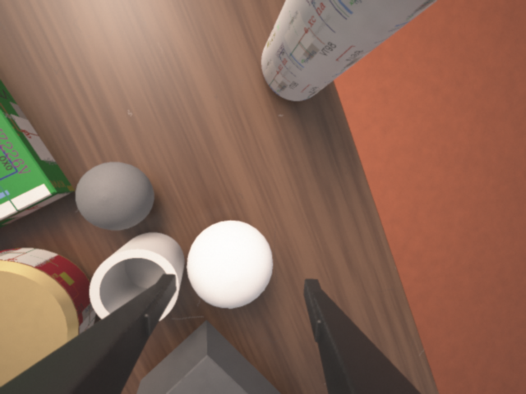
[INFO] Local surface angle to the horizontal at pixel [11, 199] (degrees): 0
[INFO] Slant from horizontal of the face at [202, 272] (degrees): 42
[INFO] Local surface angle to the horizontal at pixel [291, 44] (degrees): 90
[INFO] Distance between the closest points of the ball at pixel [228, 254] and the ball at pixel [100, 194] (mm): 35
